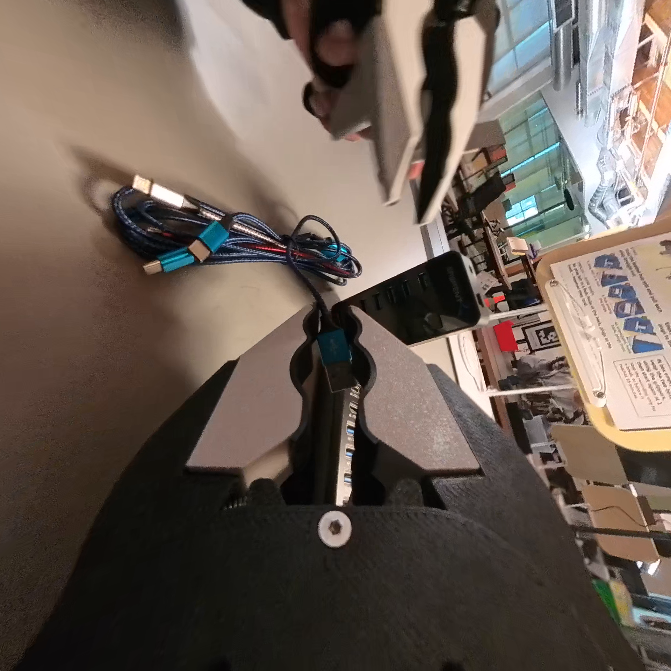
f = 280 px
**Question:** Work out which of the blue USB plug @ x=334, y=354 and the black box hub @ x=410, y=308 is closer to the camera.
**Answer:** blue USB plug

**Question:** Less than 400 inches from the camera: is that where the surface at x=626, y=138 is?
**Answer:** Yes.

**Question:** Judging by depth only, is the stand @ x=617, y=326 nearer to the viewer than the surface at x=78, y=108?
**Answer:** No.

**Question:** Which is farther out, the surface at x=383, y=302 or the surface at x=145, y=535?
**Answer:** surface at x=383, y=302

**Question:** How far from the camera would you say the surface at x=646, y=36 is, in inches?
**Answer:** 157.5

